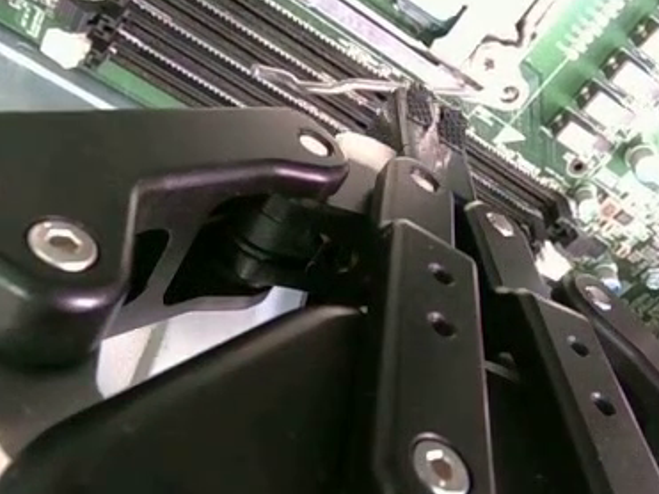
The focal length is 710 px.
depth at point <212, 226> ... 117mm
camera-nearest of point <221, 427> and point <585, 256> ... point <221, 427>
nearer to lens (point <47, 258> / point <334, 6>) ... point <47, 258>
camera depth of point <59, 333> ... 74mm
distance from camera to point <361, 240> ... 119mm
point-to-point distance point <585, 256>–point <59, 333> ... 188mm
